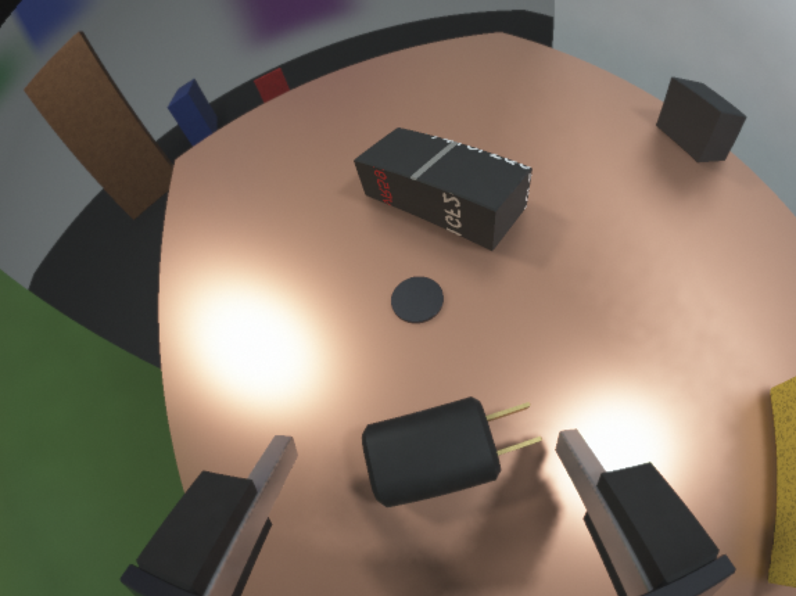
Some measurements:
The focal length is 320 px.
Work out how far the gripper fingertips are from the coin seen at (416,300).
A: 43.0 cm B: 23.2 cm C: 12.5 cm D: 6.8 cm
D
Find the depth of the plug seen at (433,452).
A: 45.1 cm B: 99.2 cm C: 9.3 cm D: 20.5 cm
C
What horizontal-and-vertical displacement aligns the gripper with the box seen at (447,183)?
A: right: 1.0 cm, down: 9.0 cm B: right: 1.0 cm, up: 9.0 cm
B
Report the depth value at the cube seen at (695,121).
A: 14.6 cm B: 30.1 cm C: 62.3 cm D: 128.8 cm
A
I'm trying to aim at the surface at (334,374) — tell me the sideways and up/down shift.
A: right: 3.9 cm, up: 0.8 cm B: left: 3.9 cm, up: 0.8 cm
B
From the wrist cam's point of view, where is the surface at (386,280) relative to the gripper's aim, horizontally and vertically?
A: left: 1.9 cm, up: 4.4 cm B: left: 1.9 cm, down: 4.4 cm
A
